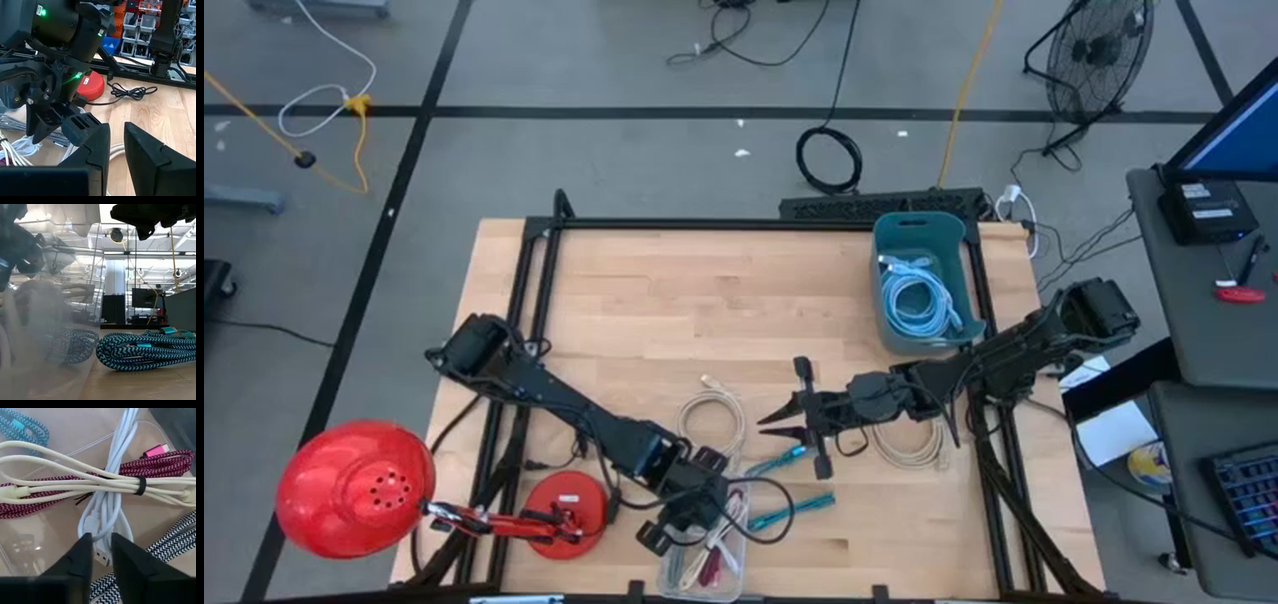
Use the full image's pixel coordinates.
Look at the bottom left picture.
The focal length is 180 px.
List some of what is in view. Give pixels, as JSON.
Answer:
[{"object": "clear tray", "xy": [12, 546]}, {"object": "white cable", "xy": [106, 519]}]

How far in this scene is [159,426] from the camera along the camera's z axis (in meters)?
0.17

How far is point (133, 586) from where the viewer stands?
0.234ft

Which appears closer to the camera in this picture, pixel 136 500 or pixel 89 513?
pixel 89 513

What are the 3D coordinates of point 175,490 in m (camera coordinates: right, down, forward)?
(0.058, -0.011, 0.137)

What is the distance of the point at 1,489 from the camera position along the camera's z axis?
107 mm

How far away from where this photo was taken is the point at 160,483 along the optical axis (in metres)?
0.13

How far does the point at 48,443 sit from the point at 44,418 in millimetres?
23

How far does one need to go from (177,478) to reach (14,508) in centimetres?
11.9

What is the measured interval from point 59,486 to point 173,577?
7.7cm

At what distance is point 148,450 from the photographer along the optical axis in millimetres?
157

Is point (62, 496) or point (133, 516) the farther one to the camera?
point (133, 516)

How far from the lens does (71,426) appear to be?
0.497 feet

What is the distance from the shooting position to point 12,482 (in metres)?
0.11

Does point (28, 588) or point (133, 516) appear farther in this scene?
point (133, 516)

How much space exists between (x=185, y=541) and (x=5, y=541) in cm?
13.6

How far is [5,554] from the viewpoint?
0.422 feet

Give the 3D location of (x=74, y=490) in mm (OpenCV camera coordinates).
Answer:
(-15, -10, 112)
